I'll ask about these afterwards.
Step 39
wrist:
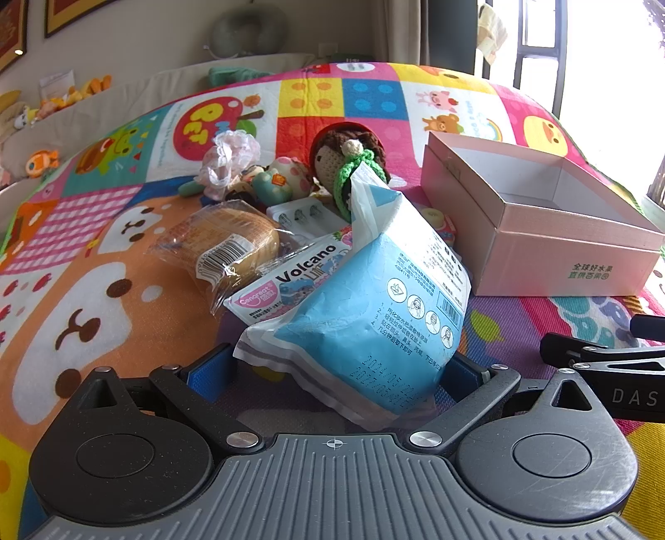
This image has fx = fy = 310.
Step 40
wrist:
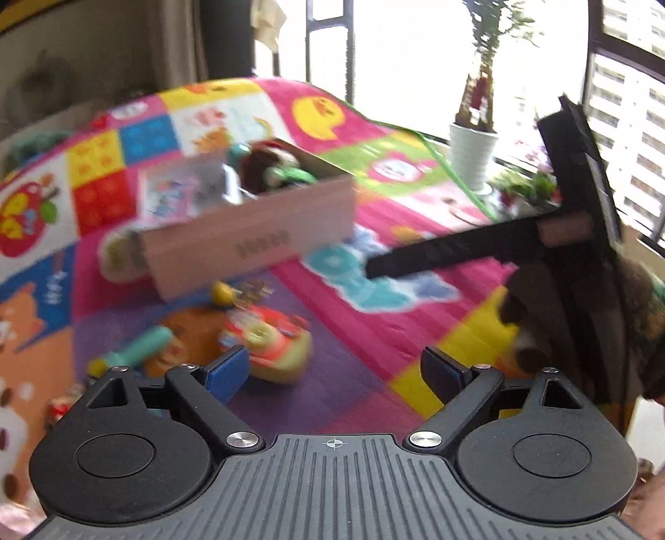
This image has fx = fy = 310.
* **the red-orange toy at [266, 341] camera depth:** 18.0 cm
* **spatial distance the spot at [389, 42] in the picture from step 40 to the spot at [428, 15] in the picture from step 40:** 44.5 cm
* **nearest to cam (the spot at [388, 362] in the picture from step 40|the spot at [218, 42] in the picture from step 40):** The spot at [388, 362] in the picture from step 40
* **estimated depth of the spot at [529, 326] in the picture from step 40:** 16.6 cm
